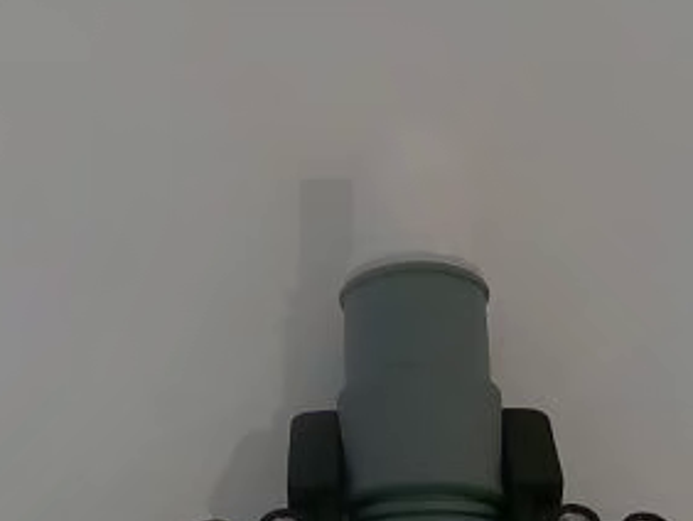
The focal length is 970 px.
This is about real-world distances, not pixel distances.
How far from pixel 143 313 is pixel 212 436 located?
2.7cm

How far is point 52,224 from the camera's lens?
0.191 metres

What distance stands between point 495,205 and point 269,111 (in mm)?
51

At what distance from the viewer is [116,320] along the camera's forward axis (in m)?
0.184

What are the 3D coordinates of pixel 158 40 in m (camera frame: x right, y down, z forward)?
(-0.040, -0.046, 0.211)

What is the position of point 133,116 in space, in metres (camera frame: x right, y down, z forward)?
(-0.043, -0.029, 0.202)

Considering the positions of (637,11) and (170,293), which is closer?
(170,293)

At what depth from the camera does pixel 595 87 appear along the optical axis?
0.211 metres

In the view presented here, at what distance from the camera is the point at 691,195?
20.1cm

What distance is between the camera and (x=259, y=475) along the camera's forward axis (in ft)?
0.574

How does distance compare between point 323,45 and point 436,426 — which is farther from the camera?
point 323,45

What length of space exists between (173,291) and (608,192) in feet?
0.296

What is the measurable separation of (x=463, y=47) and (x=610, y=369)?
3.07 inches

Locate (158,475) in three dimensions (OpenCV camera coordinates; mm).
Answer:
(-34, 39, 173)

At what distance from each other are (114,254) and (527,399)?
8.4cm

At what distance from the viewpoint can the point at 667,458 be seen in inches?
6.90

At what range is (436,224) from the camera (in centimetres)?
19.2

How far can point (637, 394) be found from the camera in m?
0.180

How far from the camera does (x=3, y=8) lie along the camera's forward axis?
213 millimetres

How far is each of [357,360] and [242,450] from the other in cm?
2.8

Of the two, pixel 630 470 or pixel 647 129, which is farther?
pixel 647 129
